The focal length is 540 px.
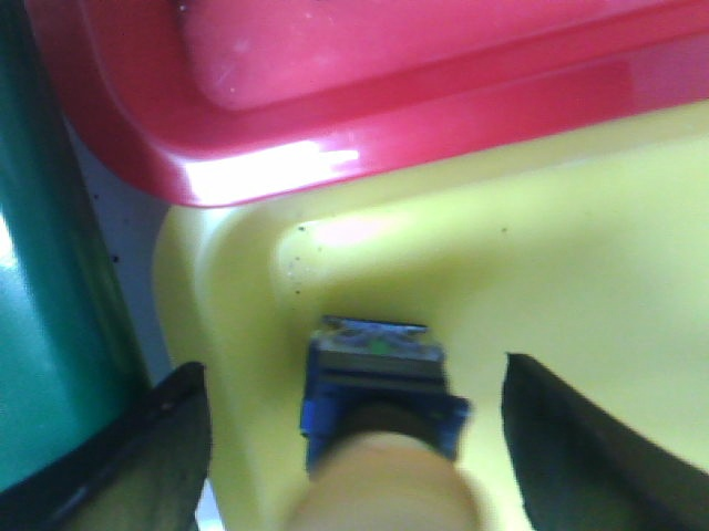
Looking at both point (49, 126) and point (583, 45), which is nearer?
point (49, 126)

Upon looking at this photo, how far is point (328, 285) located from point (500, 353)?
0.184 feet

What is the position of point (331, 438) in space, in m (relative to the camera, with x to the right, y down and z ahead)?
(-0.004, 0.040, 0.117)

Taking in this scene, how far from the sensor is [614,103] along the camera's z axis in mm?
119

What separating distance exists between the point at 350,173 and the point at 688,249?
10.0 cm

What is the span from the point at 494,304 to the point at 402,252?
0.104 feet

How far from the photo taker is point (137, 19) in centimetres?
13.6

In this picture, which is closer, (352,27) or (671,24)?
(671,24)

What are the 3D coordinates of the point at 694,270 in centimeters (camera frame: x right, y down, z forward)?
(9.7, 0.5, 15.6)

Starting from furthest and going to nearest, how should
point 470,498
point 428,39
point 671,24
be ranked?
point 428,39 → point 671,24 → point 470,498

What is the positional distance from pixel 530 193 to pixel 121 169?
0.353 feet

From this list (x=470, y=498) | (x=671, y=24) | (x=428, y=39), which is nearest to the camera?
(x=470, y=498)

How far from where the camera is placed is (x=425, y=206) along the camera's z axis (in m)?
0.158

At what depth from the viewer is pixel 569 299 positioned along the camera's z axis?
0.161 meters

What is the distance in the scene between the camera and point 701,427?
165 millimetres

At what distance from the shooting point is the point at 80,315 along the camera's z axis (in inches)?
4.06

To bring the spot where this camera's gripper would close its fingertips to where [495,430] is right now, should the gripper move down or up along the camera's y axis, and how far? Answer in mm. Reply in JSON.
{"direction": "down", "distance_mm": 24}

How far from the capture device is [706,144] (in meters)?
0.148

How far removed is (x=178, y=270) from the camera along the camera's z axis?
0.139m

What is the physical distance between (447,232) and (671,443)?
0.095 meters

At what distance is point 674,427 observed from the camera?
0.166 meters

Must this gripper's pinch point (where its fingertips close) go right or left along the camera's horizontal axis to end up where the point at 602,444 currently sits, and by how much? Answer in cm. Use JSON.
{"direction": "right", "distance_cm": 3.3}

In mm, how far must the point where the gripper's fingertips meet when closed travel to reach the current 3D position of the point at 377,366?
17

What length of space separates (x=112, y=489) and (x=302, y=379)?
10.1 cm

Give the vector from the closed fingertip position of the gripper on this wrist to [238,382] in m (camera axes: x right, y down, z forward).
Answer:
(-0.033, 0.003, 0.030)

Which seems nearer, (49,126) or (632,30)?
(49,126)

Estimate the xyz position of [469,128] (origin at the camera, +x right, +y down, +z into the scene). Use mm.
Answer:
(27, -28, 123)
